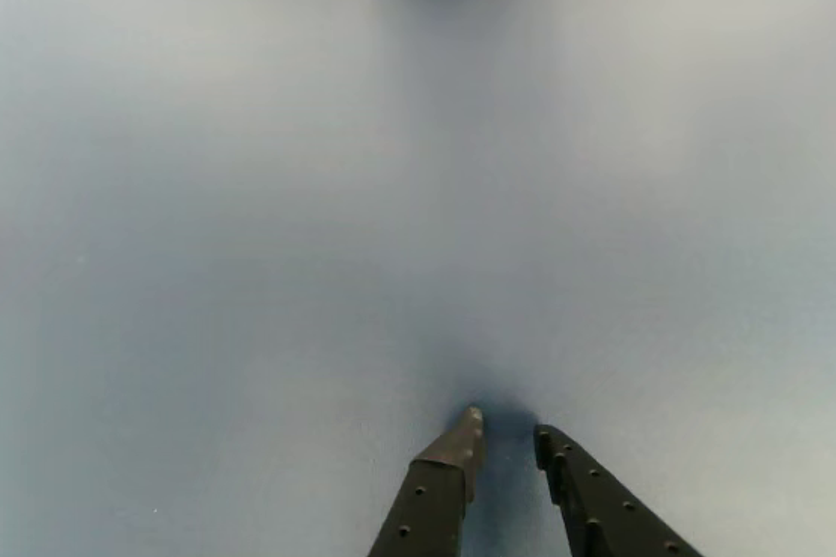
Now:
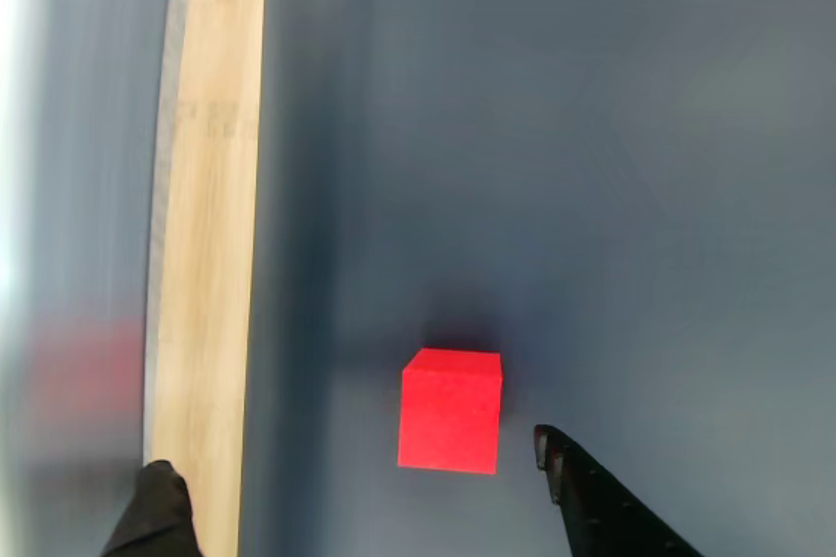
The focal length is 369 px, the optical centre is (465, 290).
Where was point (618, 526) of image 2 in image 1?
on the gripper
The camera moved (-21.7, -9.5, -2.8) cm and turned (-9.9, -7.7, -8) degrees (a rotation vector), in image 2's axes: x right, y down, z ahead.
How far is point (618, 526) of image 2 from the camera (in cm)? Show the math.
In image 1: it moves with the camera, so can't triangulate
Estimated depth ≈ 7.8 cm
